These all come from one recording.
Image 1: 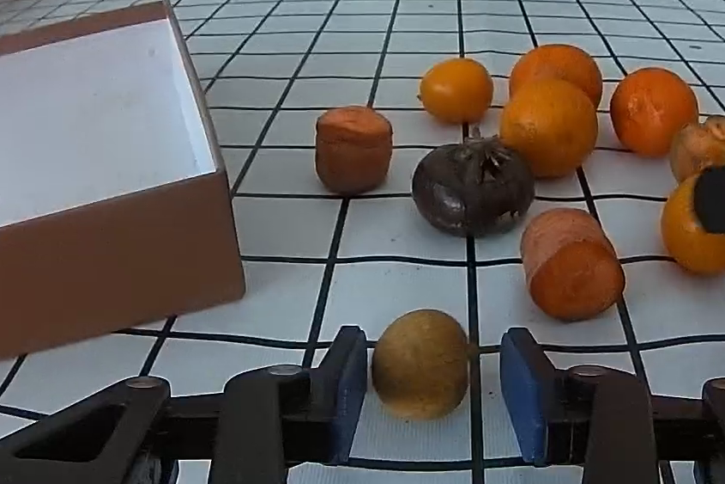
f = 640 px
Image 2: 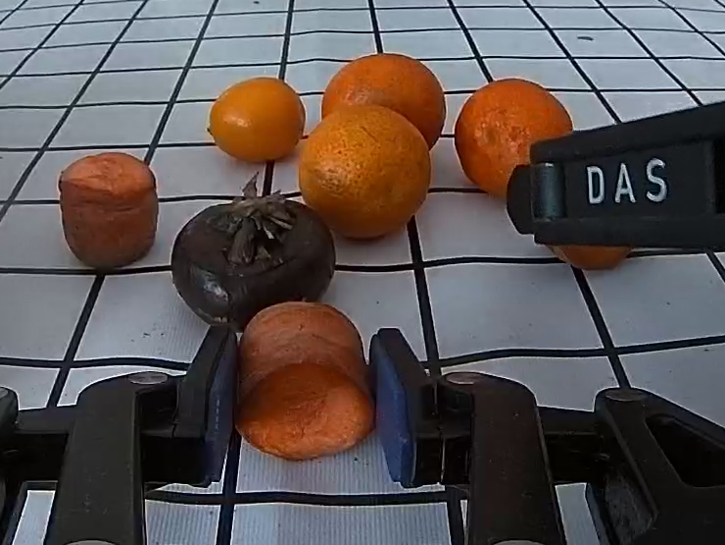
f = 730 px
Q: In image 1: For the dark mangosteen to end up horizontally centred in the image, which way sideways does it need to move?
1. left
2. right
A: 1
